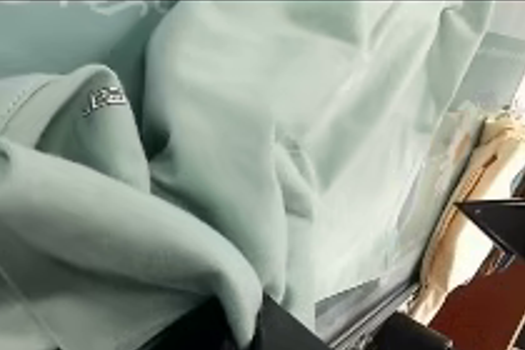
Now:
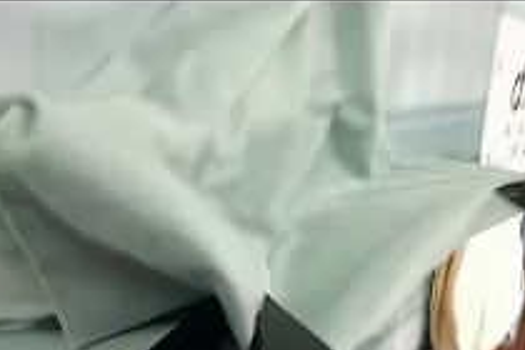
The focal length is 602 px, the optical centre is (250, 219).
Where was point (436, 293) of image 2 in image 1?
[439, 228]
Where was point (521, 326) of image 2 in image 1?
[483, 269]
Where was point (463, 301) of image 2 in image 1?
[462, 240]
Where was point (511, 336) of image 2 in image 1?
[474, 278]
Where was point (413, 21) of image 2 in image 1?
out of view
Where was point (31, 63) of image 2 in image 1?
out of view
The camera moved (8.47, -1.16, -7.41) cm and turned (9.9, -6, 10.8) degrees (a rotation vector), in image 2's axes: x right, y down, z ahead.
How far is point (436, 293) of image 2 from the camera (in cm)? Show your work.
In image 1: (439, 228)
Lens distortion: small
With the camera's turn undone = (439, 228) rotated by (-9.9, 6, -10.8) degrees = (522, 291)
Shift in x = 522 − 436 = 86 px
Pixels from centre = 522 − 250 = 272 px
Depth = (focal length × move right − pixels from centre × move ahead) / shift = (602 × 8.47 − 272 × (-7.41)) / 86 = (5098.94 − (-2015.52)) / 86 = 7114.46 / 86 = 82.7 cm
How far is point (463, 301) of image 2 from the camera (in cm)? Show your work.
In image 1: (462, 240)
Lens distortion: small
With the camera's turn undone = (462, 240) rotated by (-9.9, 6, -10.8) degrees = (550, 299)
Shift in x = 550 − 463 = 87 px
Pixels from centre = 550 − 250 = 300 px
Depth = (focal length × move right − pixels from centre × move ahead) / shift = (602 × 8.47 − 300 × (-7.41)) / 87 = (5098.94 − (-2223)) / 87 = 7321.94 / 87 = 84.2 cm
